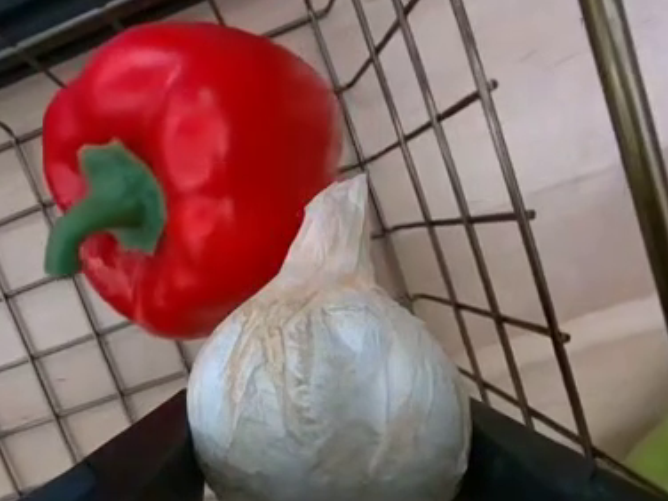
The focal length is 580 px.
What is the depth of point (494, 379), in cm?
20.8
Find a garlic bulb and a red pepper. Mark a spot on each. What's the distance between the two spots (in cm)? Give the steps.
Garlic bulb: at (327, 407), depth ≈ 8.3 cm
Red pepper: at (190, 167), depth ≈ 14.6 cm
Offset across the image ≈ 5.8 cm
Depth offset = 14.6 - 8.3 = 6.3 cm
Total distance = sqrt(offset across the image^2 + depth offset^2) = sqrt(5.8^2 + 6.3^2) = 8.6 cm
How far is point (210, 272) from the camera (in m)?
0.154
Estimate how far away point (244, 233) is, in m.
0.151
